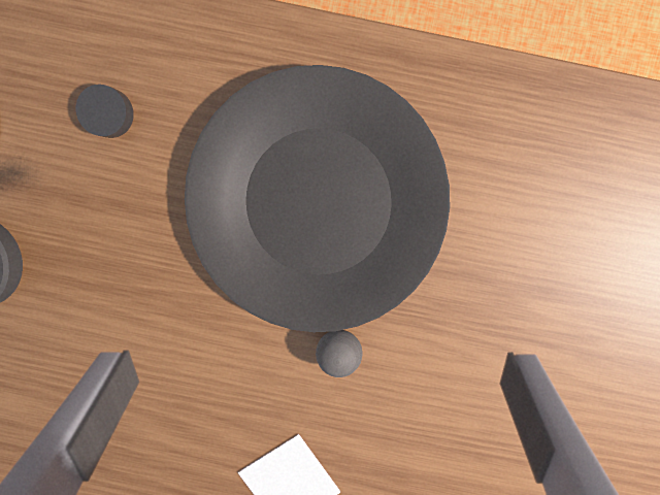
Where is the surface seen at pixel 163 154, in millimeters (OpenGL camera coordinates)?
(-153, 86, -419)

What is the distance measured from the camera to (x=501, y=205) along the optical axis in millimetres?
406

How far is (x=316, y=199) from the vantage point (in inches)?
16.20

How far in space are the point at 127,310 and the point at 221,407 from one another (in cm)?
13.1

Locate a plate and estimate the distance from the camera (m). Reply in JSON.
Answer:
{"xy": [317, 198], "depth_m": 0.411}

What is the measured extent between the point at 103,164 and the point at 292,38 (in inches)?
8.19

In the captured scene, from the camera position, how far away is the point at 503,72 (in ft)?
1.282

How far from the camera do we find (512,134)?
39.7 cm

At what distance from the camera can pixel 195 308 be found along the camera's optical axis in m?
0.436

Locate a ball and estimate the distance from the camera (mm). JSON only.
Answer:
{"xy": [338, 353], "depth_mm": 390}

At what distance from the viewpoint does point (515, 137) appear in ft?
1.303

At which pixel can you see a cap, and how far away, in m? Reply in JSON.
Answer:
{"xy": [104, 111], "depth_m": 0.403}

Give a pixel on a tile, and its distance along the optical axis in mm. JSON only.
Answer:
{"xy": [289, 472], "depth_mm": 449}

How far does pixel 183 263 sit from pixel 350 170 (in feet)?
0.593

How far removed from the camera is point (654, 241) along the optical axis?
0.401m

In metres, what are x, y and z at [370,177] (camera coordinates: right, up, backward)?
(0.037, 0.063, -0.406)

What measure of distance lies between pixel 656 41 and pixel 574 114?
3.533 feet

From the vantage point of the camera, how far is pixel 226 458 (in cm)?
45.4
